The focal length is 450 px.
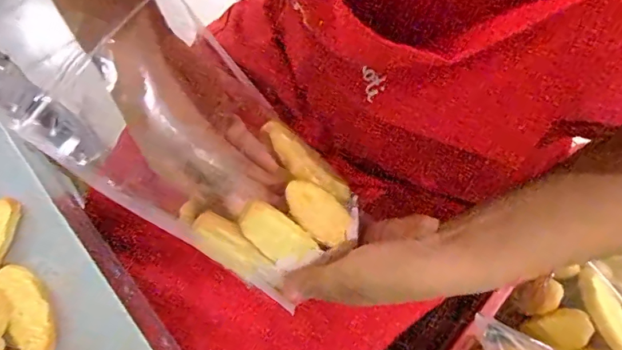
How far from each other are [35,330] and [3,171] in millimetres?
172

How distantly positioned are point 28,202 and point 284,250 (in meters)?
0.244

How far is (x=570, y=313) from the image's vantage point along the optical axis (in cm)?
48.6

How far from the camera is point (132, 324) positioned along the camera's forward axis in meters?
0.391

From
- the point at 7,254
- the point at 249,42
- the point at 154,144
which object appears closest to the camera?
the point at 154,144

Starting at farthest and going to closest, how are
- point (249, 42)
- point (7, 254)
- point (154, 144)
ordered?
point (249, 42) > point (7, 254) > point (154, 144)

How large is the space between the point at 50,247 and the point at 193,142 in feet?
0.616

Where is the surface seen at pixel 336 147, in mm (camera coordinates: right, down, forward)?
(23, -26, 411)

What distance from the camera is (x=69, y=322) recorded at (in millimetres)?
374

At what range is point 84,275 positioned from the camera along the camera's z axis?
391mm

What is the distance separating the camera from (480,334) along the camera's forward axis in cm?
49.6

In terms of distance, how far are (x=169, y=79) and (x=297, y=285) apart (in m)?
0.171

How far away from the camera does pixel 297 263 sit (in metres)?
0.339

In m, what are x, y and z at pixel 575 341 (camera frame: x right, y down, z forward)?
(0.274, 0.173, 0.482)

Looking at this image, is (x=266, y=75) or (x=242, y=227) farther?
(x=266, y=75)

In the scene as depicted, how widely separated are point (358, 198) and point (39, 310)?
0.284 meters

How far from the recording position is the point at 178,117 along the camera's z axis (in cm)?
30.3

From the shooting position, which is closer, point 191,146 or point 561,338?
point 191,146

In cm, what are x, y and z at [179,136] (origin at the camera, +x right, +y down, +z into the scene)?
(-9.2, -2.7, 30.9)

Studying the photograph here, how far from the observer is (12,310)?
0.367 m

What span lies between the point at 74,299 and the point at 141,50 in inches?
9.43

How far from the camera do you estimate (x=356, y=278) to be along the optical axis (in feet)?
1.035

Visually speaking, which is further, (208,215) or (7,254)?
(7,254)
